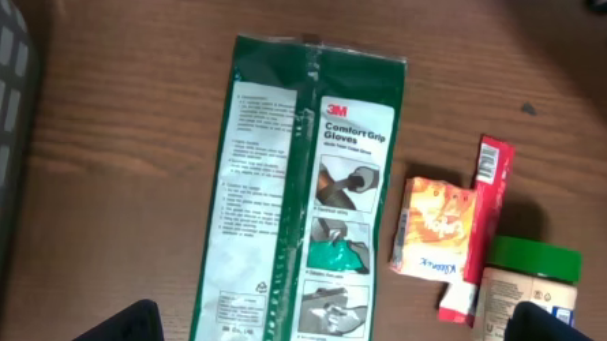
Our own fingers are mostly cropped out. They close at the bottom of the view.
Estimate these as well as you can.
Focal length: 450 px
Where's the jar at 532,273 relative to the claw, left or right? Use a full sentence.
The lateral correction needed for the jar at 532,273 is to the right.
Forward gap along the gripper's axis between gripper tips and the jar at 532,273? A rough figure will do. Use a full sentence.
The jar at 532,273 lies ahead of the gripper tips, along the gripper axis, by 7 in.
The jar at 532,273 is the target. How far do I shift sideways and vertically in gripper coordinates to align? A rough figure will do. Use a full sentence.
It's 6 in right and 5 in down in the gripper's frame.
